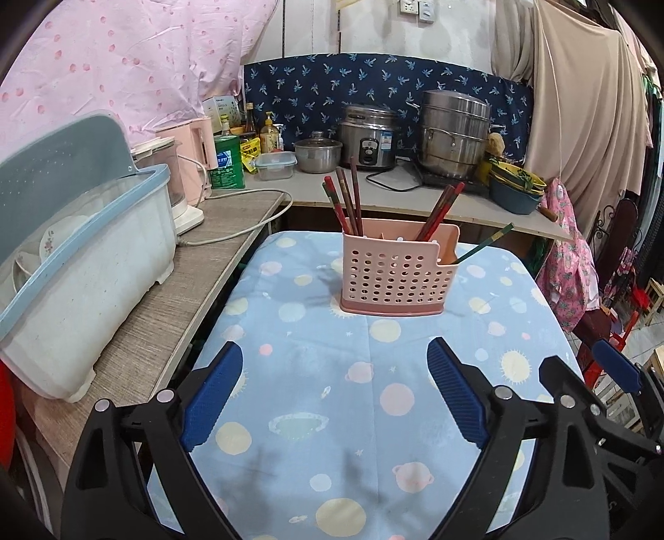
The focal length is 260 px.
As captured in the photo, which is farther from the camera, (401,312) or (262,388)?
(401,312)

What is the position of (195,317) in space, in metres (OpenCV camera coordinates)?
(-0.199, 0.069, 0.328)

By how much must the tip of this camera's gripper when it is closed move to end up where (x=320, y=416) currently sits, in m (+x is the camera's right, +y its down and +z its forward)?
(-0.015, 0.151, 0.154)

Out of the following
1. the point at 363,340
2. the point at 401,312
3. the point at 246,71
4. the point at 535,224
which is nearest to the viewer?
the point at 363,340

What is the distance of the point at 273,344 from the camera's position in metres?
0.373

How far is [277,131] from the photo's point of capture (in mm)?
993

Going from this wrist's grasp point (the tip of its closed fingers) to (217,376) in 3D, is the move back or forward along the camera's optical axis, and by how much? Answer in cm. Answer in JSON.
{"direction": "back", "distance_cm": 4.7}

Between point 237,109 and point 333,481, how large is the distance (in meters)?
1.373

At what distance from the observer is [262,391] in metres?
0.309

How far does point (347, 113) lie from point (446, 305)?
31.15 inches

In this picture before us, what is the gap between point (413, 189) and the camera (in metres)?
0.811

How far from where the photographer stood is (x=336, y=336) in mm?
387

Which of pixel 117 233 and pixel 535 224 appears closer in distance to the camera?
pixel 117 233

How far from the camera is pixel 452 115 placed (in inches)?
26.64

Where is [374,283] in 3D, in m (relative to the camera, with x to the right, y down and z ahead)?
(0.064, 0.022, 0.388)

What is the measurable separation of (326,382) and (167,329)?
239 mm

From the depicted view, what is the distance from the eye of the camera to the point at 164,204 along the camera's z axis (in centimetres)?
32.8

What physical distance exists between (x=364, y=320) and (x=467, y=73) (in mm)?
1211

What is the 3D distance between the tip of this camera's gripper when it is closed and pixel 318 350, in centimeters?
25.1

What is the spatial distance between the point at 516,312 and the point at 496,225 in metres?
0.370

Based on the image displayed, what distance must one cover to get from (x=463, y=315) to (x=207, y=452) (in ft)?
1.502

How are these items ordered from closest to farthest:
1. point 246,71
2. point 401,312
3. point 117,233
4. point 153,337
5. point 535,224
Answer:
point 117,233
point 153,337
point 401,312
point 535,224
point 246,71

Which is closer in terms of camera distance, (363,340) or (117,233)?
(117,233)

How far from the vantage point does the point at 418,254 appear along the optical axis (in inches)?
13.62

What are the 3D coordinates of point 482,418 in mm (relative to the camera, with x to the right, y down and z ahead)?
(46, 46, 59)

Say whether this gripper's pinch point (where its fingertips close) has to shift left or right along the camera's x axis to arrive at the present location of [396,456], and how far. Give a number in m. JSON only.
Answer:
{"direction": "right", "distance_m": 0.076}

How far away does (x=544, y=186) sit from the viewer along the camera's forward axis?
0.651 meters
